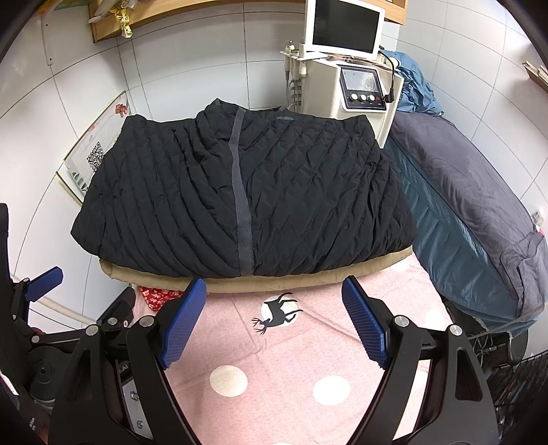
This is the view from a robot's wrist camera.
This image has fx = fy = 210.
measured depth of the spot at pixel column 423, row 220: 906mm
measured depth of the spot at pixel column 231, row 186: 227mm
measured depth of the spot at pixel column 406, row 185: 990mm
